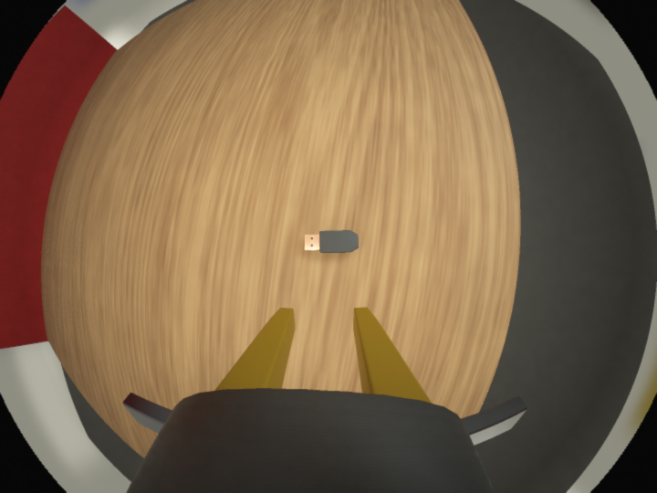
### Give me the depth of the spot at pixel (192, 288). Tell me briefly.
Depth: 7 inches.

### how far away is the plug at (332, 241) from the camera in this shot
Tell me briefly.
Somewhere near 7 inches.

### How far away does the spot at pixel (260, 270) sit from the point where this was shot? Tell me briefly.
Somewhere near 7 inches.

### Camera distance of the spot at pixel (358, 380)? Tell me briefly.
About 6 inches from the camera.

